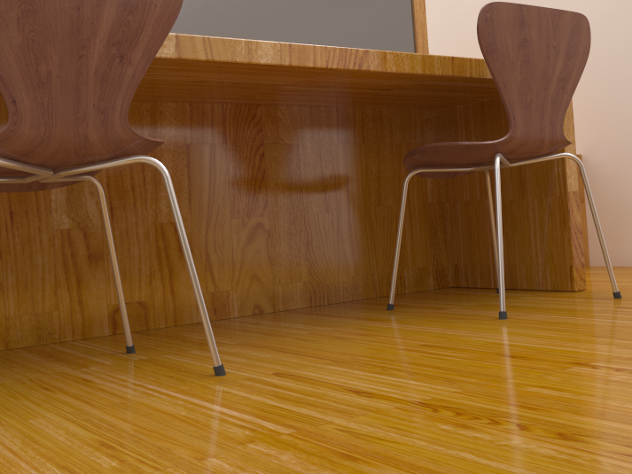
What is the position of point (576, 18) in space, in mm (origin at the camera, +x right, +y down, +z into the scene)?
(614, -518, 1883)

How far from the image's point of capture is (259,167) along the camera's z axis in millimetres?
2091

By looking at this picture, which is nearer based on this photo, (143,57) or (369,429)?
(369,429)

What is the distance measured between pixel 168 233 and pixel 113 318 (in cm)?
25

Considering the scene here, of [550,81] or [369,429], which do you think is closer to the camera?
[369,429]

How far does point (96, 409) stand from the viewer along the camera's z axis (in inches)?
41.5

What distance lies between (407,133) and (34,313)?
1234 millimetres

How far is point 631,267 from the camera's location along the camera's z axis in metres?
2.82

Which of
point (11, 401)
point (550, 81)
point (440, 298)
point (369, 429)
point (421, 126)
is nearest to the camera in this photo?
point (369, 429)

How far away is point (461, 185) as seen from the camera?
7.98 ft

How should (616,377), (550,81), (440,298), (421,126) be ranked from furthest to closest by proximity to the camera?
(421,126), (440,298), (550,81), (616,377)

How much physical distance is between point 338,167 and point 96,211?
73cm

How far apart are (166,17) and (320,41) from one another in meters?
1.11

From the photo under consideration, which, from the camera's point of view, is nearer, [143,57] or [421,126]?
[143,57]

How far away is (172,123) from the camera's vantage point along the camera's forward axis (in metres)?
1.94

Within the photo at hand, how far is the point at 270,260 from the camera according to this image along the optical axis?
210cm

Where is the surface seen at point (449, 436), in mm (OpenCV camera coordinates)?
(139, 208, 836)

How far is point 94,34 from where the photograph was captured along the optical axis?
1149 mm

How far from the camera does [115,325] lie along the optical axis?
184 centimetres

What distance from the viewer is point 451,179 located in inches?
96.9

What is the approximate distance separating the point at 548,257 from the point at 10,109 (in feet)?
5.09

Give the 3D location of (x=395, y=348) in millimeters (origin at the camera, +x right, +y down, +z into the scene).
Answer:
(140, 197, 1407)

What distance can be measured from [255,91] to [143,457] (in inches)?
47.8
